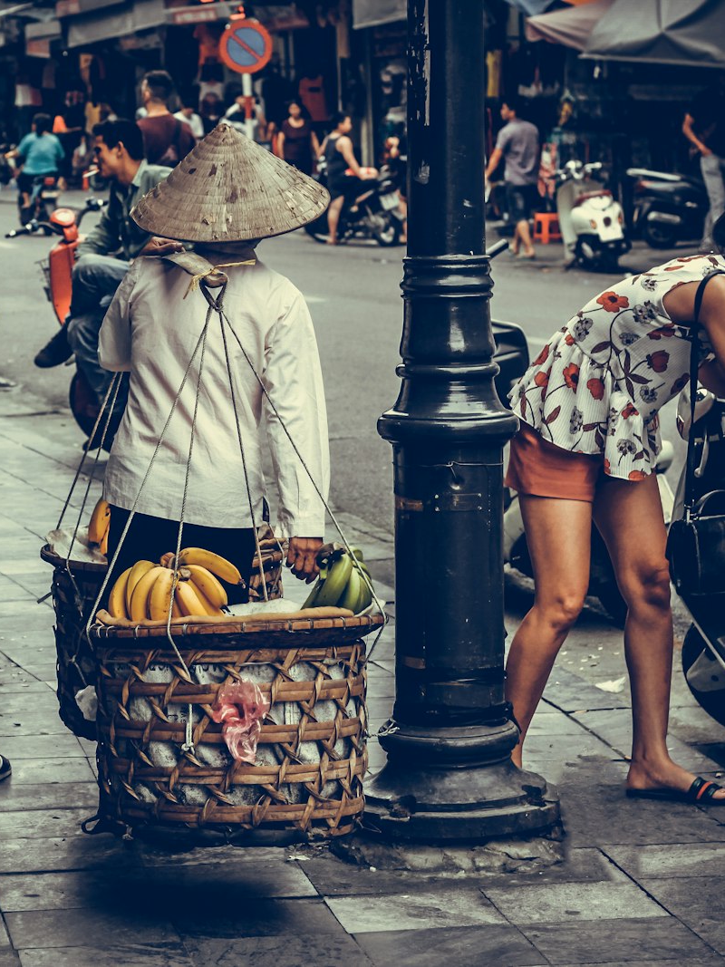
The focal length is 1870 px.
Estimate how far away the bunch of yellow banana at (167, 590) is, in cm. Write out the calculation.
Opposite edges: (109, 593), (243, 580)
Actual size ~ 31.2 cm
Size in the image = sqrt((243 - 109)**2 + (593 - 580)**2) = 135 px
Distance from the camera = focal length * actual size / size in the image = 1870 * 31.2 / 135 = 432.2 cm
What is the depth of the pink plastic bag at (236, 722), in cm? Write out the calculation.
Opposite edges: (242, 679), (242, 762)
Actual size ~ 17.6 cm
Size in the image = 762 - 679 = 83 px
Distance from the camera = focal length * actual size / size in the image = 1870 * 17.6 / 83 = 396.5 cm
